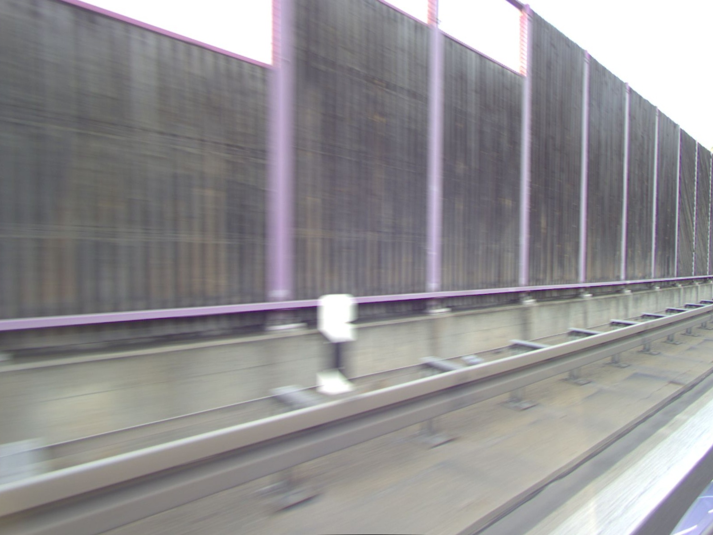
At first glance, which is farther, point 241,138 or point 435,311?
point 435,311

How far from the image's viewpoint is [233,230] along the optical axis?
3.54 m

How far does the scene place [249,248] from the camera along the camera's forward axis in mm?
3668

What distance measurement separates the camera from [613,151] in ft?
27.3

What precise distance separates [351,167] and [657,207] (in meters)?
9.24

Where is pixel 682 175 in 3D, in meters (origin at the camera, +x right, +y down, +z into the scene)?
(8.69, -2.35, 11.43)

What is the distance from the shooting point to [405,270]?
15.7 feet

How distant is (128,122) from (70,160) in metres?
0.43

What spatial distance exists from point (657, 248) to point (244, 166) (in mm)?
10436

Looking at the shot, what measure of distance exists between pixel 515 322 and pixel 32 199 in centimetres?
534

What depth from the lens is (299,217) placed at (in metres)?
3.90

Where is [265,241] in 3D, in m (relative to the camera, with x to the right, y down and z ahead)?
(-0.76, -0.21, 3.74)

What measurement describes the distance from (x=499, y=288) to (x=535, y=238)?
1.27 m

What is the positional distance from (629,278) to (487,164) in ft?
17.8

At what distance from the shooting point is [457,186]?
5298mm

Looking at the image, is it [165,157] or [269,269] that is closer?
[165,157]

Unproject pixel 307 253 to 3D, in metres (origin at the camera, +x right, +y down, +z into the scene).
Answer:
(-0.44, -0.12, 3.95)

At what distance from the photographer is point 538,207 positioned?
6.50m

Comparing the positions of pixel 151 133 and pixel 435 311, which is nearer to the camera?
pixel 151 133

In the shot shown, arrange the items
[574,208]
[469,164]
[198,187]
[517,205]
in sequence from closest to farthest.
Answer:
[198,187]
[469,164]
[517,205]
[574,208]

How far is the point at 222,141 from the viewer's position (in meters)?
3.44

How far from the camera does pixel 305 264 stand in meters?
3.98

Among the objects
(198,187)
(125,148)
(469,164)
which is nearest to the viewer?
(125,148)
